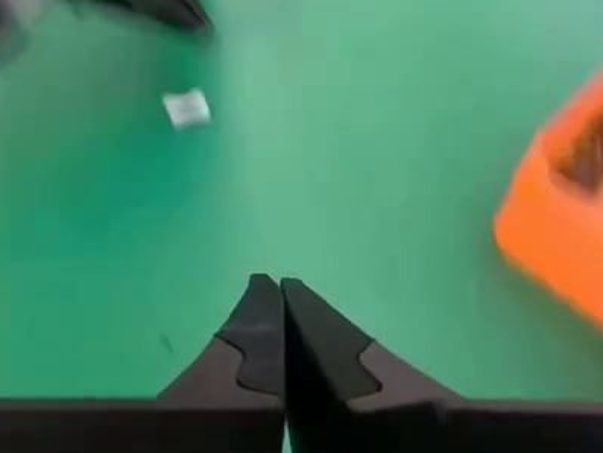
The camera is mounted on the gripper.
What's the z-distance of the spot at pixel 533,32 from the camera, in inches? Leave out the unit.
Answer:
15.4
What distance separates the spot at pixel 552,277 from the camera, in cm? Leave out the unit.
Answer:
27.5
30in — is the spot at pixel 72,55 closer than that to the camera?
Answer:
yes
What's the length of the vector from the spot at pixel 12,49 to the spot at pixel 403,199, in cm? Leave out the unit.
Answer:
29.3
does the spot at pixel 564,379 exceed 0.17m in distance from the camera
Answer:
yes
